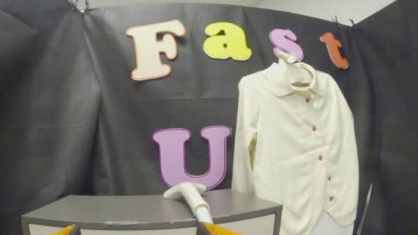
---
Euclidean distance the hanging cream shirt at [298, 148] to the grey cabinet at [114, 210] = 51.2cm
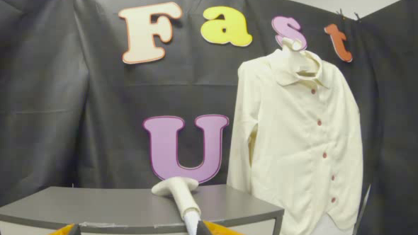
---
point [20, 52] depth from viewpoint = 48.8cm
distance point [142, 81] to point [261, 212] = 69.6cm
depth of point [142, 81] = 85.7cm
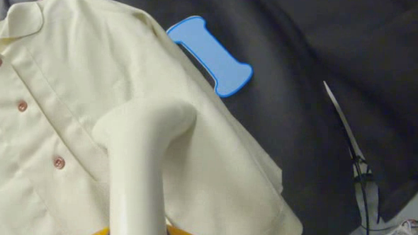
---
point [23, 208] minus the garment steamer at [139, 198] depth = 5.9cm
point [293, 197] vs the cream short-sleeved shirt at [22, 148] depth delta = 46.5cm
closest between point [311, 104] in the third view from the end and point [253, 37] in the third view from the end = point [311, 104] in the third view from the end
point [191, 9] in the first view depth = 111.9cm
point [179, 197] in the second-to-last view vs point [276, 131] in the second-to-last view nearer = point [179, 197] in the second-to-last view
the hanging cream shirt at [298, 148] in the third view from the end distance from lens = 62.6cm
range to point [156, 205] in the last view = 11.9cm
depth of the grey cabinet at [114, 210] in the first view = 42.5cm
